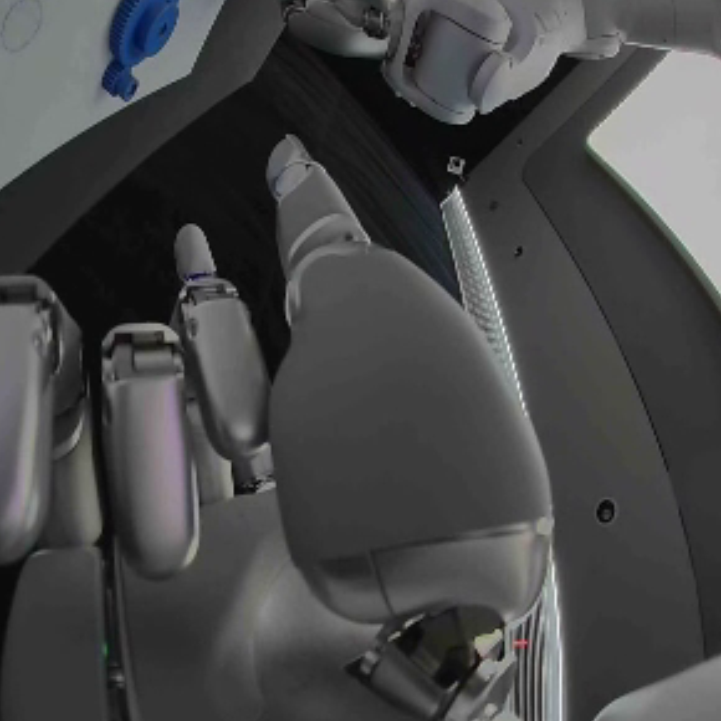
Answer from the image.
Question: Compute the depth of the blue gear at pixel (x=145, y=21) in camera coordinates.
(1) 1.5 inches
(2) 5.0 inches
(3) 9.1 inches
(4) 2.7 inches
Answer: 2

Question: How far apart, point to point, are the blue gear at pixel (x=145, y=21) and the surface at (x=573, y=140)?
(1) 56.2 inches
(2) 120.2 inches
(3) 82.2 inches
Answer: 2

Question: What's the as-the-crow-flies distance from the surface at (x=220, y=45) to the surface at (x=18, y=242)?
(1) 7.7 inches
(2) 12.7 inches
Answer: 2

